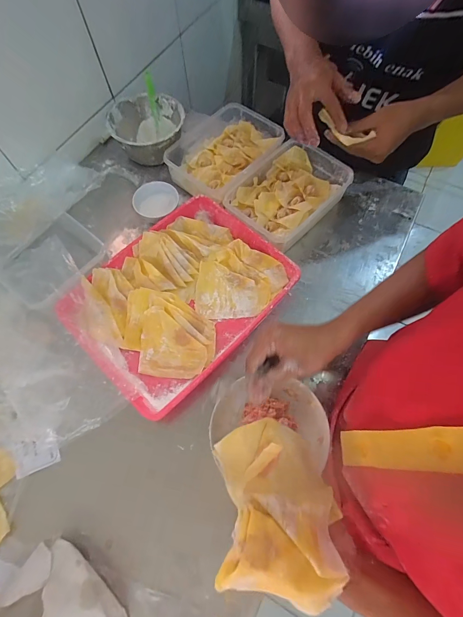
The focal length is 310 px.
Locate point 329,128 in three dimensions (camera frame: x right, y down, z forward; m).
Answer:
(0.164, -0.299, 0.521)

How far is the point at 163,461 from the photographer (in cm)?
48.4

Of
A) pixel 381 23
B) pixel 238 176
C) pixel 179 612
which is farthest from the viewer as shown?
pixel 238 176

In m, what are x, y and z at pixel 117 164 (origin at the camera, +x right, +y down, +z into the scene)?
(-0.271, -0.343, 0.744)

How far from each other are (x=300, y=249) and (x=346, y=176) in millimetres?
178

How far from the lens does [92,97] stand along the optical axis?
29.43 inches

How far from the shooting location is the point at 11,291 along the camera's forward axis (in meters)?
0.54

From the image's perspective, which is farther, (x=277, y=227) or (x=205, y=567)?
(x=277, y=227)

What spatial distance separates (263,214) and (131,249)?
0.879 feet

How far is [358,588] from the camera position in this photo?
318 millimetres

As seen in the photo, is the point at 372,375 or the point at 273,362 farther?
the point at 273,362

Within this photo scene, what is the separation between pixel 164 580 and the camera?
429 millimetres

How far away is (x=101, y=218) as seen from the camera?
68.0 cm

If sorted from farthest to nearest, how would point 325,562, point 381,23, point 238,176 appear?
point 238,176 > point 381,23 > point 325,562

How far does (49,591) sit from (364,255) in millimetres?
719

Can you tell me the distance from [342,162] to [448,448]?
0.57m

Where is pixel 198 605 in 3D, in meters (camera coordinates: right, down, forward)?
(-0.044, 0.396, 0.416)

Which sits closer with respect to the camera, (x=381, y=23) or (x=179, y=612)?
(x=179, y=612)

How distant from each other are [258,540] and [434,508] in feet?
0.50

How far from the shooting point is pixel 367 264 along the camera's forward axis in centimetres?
62.6

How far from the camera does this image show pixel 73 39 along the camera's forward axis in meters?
0.65

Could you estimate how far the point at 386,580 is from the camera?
0.32 metres

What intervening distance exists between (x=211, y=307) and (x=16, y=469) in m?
0.40
